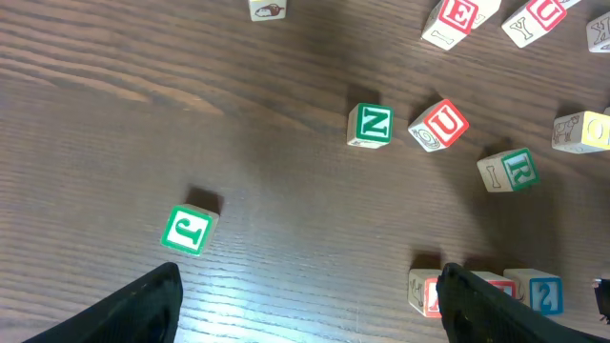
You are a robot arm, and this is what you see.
**Question:** how far r the fingers from the block at <439, 127>
[meters] Round it. Use a full sentence.
**Answer:** Distance from the claw tips to the block at <439, 127> is estimated at 0.20 metres.

**Question:** I need to line up with the cube at <192, 223>. How far sideways in meters? Round it. Use a full sentence.
**Answer:** The side-to-side move that centers the gripper on the cube at <192, 223> is 0.08 metres to the left.

**Question:** What's the approach-axis offset to the cube at <192, 223> from the fingertips in meters? Round it. Use a full sentence.
**Answer:** The along-axis distance from the fingertips to the cube at <192, 223> works out to 0.11 metres.

